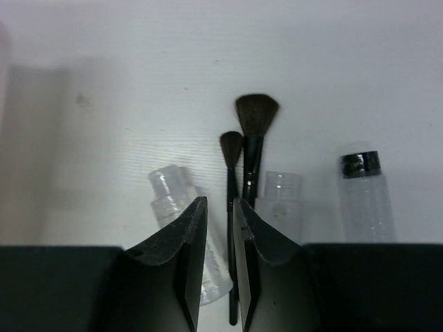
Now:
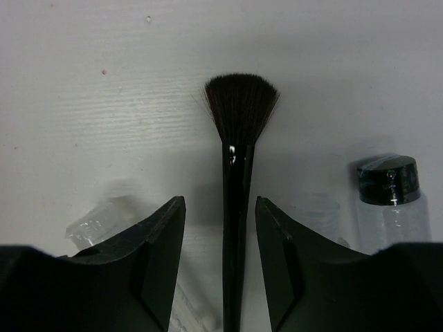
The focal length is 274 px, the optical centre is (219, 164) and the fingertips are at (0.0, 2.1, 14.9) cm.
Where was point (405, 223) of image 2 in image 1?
[370, 189]
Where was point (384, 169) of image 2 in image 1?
[355, 154]
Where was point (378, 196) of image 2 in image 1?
[351, 170]
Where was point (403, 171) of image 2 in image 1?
[367, 155]
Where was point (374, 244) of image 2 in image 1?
[349, 205]
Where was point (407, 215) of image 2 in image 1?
[372, 184]
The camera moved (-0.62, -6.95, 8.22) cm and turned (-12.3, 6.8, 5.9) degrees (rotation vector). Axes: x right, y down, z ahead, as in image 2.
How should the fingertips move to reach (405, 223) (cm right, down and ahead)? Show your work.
In image 1: (370, 189)
Lens distortion: small
With the camera's turn undone = (370, 189) rotated by (12.3, -6.8, -5.9) degrees = (330, 117)
Disparity in y = 117 − 223 = -106 px
Pixels from centre = 117 − 164 = -47 px
Depth = (focal length × move down − pixels from centre × move ahead) ÷ disparity = (274 × (-6.95) − (-47) × 8.22) ÷ (-106) = (-1904.3 − (-386.34)) ÷ (-106) = -1517.96 ÷ (-106) = 14.3 cm
Right of the camera ≈ 9.9 cm
Down from the camera ≈ 3.1 cm
Offset = (right, down, depth) − fingertips = (9.9, 3.1, 14.3) − (0.0, 2.1, 14.9) = (9.9, 1.0, -0.6) cm
Between the fingers? no
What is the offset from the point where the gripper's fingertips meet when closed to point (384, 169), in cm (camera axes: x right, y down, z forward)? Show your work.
In image 1: (355, 154)
Lens distortion: small
With the camera's turn undone = (355, 154) rotated by (12.3, -6.8, -5.9) degrees = (316, 83)
Disparity in y = 83 − 169 = -86 px
Pixels from centre = 83 − 164 = -81 px
Depth = (focal length × move down − pixels from centre × move ahead) ÷ disparity = (274 × (-6.95) − (-81) × 8.22) ÷ (-86) = (-1904.3 − (-665.82)) ÷ (-86) = -1238.48 ÷ (-86) = 14.4 cm
Right of the camera ≈ 8.9 cm
Down from the camera ≈ 0.3 cm
Offset = (right, down, depth) − fingertips = (8.9, 0.3, 14.4) − (0.0, 2.1, 14.9) = (8.9, -1.8, -0.5) cm
Between the fingers? no
